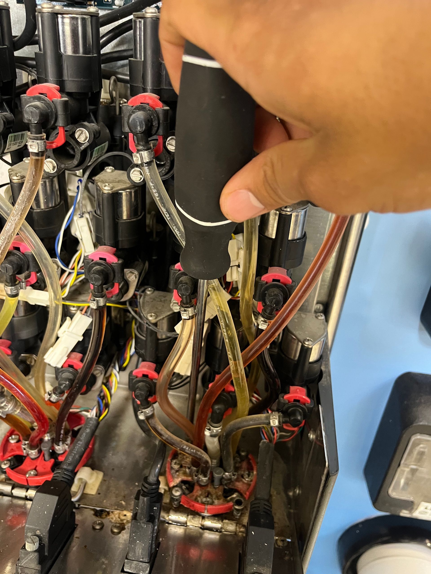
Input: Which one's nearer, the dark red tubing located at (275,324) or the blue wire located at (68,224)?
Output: dark red tubing
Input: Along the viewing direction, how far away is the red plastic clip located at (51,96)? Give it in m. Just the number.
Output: 0.325
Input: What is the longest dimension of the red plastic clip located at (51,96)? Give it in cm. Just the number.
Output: 3.8
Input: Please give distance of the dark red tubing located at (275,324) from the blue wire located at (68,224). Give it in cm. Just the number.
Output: 18.9
